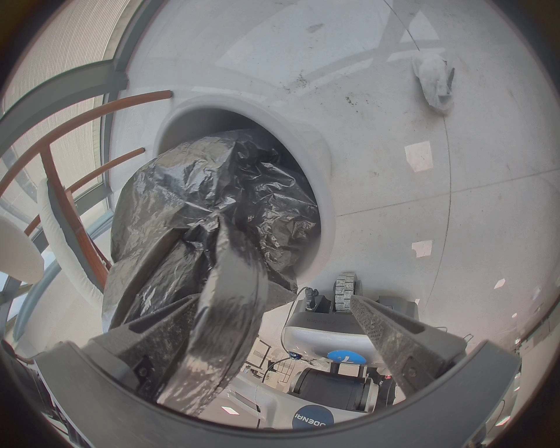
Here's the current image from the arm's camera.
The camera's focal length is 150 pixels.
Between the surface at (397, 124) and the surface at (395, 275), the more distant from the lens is the surface at (395, 275).
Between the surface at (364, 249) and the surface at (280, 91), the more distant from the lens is the surface at (364, 249).
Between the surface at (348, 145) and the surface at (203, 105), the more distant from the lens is the surface at (348, 145).
